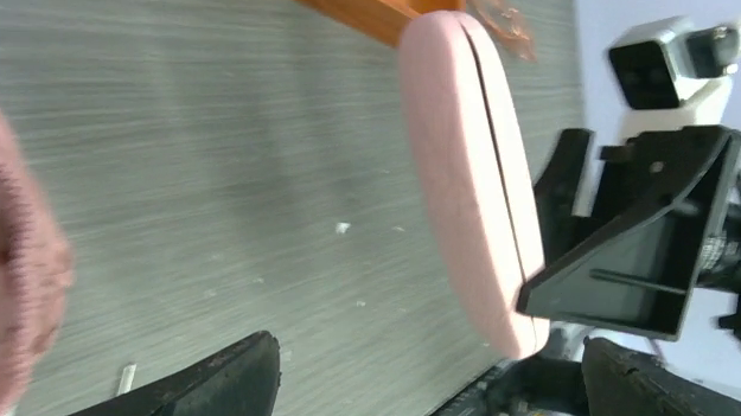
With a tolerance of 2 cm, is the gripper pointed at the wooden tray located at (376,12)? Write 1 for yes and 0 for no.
0
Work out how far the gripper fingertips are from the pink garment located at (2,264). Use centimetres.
Around 19.0 cm
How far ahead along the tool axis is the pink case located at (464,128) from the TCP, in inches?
Around 3.2 in
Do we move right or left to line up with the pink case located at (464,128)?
Right
